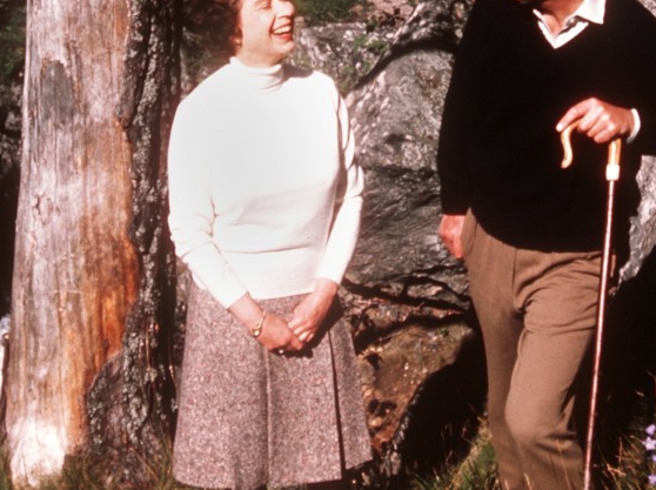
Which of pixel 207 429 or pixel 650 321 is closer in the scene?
pixel 207 429

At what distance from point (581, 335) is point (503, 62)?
0.88m

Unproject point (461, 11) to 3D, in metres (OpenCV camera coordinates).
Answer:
(0.75, -1.32, 7.71)

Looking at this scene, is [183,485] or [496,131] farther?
[183,485]

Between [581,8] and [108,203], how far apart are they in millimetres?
2051

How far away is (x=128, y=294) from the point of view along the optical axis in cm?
531

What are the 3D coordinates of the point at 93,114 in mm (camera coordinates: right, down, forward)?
(-920, -511, 5181)

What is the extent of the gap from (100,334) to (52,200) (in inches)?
22.6

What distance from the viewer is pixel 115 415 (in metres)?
5.38

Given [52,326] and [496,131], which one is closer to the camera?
[496,131]

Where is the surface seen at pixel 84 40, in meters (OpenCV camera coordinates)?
(-0.95, -0.79, 5.15)

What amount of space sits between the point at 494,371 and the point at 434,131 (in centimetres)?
229

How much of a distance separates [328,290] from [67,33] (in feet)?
5.83

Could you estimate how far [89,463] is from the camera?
17.6 feet

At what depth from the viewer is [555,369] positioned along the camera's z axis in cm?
412

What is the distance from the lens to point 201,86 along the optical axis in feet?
13.1

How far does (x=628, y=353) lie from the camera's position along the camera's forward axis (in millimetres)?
5672

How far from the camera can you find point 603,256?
392cm

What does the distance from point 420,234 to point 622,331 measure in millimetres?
1118

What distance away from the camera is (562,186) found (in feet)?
13.6

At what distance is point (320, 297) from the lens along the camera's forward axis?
4.04 m
